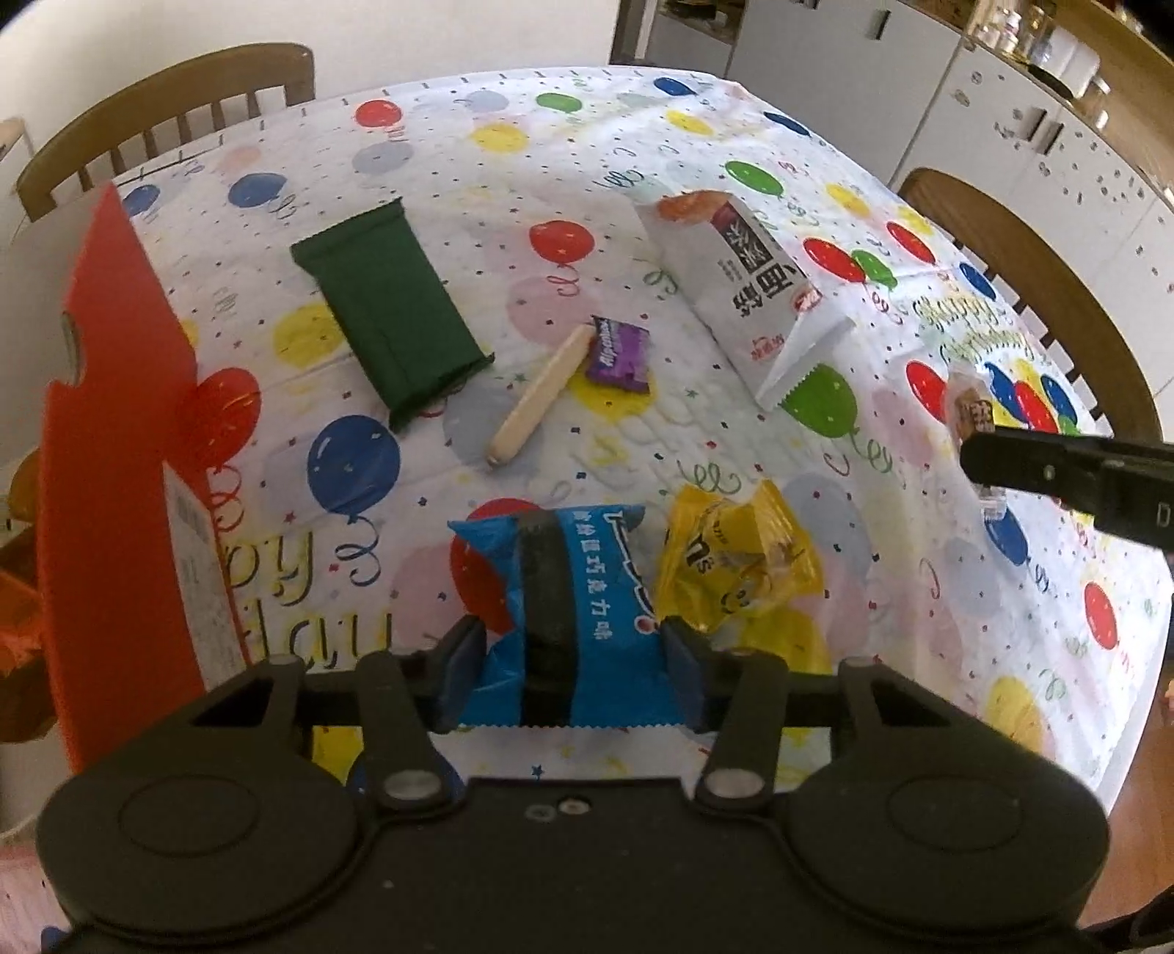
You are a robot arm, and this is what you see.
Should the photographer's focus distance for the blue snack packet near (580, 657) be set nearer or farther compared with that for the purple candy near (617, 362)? nearer
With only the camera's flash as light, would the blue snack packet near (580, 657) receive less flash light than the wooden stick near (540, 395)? no
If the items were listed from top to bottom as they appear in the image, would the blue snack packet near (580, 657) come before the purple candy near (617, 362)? no
